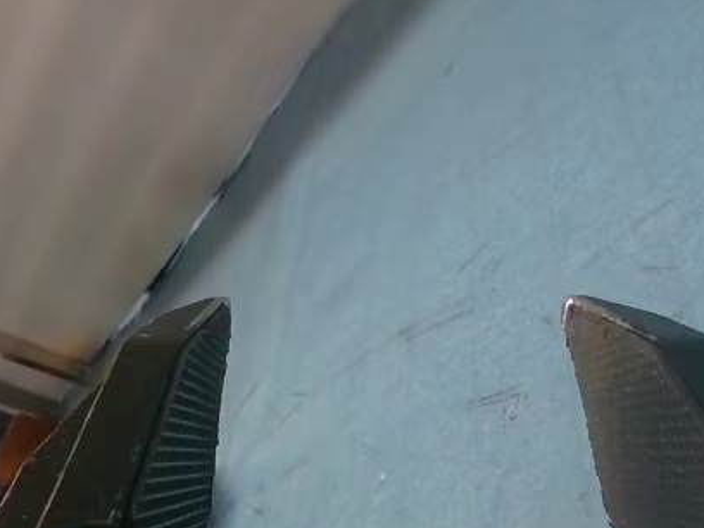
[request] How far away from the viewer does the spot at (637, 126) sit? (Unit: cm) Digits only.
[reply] 21.2
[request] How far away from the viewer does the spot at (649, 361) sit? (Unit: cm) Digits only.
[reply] 8.2
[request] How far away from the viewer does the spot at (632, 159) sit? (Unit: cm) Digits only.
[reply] 20.6
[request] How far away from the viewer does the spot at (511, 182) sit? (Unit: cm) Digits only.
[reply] 26.5
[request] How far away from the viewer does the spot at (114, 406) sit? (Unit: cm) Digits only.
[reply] 7.2
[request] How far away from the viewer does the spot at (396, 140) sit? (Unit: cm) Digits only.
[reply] 39.3
